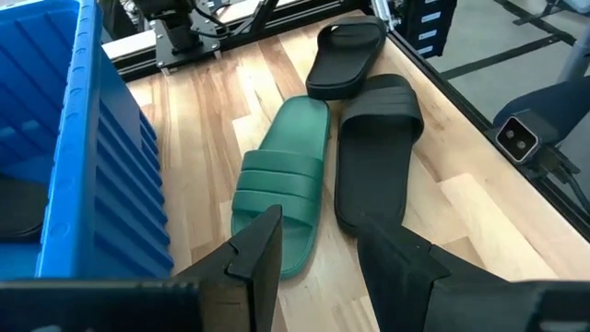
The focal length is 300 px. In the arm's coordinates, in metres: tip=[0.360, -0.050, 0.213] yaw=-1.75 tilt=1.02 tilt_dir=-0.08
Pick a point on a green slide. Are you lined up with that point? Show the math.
Green slide: pixel (281, 180)
Going straight down, the gripper lands at: (347, 331)
Gap right in the image ≈ -0.056 m
Gap up in the image ≈ 0.138 m
Image right, in the arm's axes = (cos(yaw), sin(yaw)) = (cos(-1.75), sin(-1.75)) = (-0.178, -0.984)
Image up, in the arm's axes = (-sin(yaw), cos(yaw)) = (0.984, -0.178)
Move = gap right * image right + gap up * image up = -0.056 * (-0.178, -0.984) + 0.138 * (0.984, -0.178) = (0.146, 0.031) m
New position = tip + move = (0.360, -0.050) + (0.146, 0.031) = (0.506, -0.019) m
Distance to move = sqrt(0.146^2 + 0.031^2) = 0.149 m
Lined up (within 0.02 m)? 0.149 >= 0.02, so no
